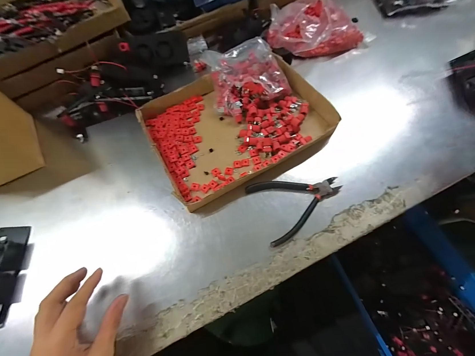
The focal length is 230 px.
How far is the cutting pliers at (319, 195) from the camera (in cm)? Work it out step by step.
Opposite edges: (336, 177), (271, 246)
Physical span parallel to the image plane ≈ 15.3 cm
Span in the image = √((336 - 271)² + (246 - 177)²) = 95 px
Depth = focal length × physical span / span in the image = 230 × 15.3 / 95 = 37.0 cm
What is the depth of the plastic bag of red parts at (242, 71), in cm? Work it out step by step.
Opposite edges: (216, 107), (286, 76)
Physical span parallel to the image plane ≈ 14.7 cm
Span in the image = √((286 - 216)² + (107 - 76)²) = 77 px
Depth = focal length × physical span / span in the image = 230 × 14.7 / 77 = 43.9 cm
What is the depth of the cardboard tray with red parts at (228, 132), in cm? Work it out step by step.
Opposite edges: (173, 192), (333, 105)
Physical span parallel to the image plane ≈ 33.9 cm
Span in the image = √((333 - 173)² + (192 - 105)²) = 182 px
Depth = focal length × physical span / span in the image = 230 × 33.9 / 182 = 42.8 cm
